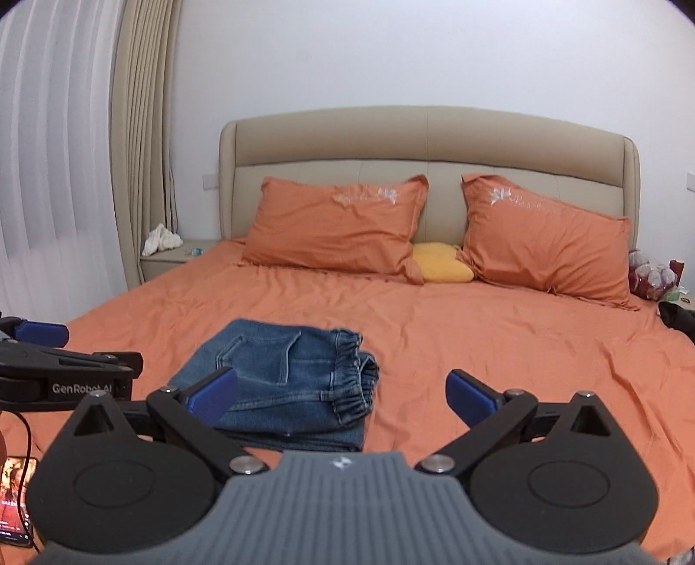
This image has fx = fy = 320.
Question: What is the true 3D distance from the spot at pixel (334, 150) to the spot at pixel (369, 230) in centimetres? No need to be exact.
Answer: 43 centimeters

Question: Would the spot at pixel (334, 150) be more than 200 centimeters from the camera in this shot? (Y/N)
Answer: N

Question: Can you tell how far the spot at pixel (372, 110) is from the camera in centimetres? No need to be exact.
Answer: 112 centimeters

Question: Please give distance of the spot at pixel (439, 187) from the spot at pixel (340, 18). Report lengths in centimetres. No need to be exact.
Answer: 87 centimeters

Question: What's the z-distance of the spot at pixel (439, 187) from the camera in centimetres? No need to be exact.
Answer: 113 centimeters

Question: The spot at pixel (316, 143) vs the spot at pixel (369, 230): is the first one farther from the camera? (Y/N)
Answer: Y

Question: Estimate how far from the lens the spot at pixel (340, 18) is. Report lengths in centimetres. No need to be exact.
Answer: 100 centimeters

